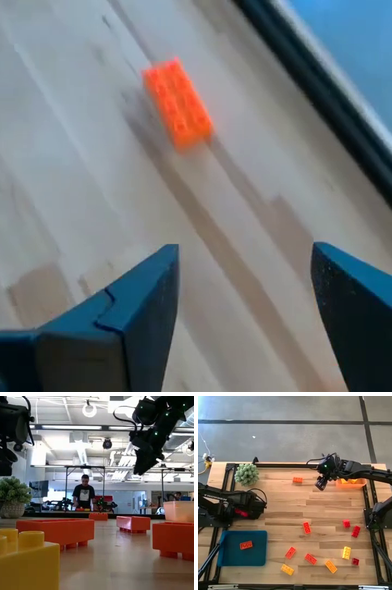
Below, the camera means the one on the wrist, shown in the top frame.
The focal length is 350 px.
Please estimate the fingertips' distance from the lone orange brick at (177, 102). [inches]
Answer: 7 inches.
